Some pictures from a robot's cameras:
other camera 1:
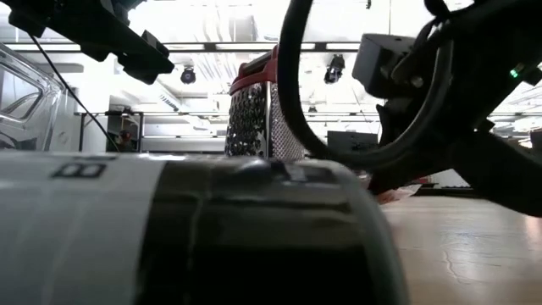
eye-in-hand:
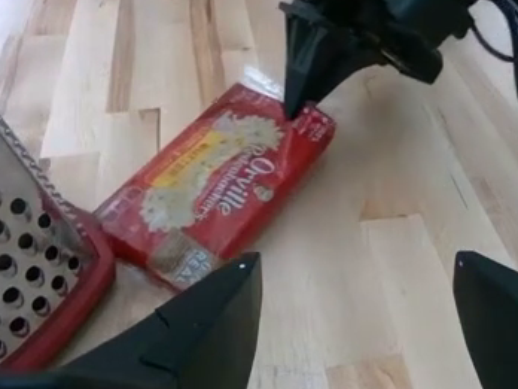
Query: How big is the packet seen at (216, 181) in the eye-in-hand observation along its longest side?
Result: 14.0 cm
